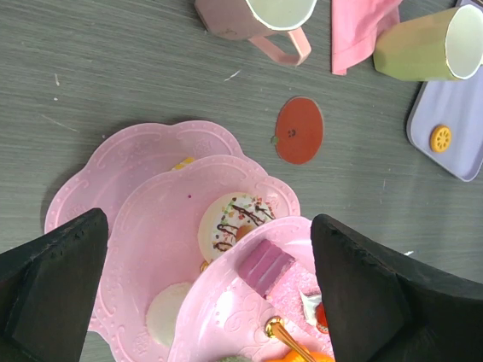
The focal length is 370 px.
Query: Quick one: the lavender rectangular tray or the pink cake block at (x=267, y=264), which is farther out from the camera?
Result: The lavender rectangular tray
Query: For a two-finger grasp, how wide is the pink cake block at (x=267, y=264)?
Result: 2.1 cm
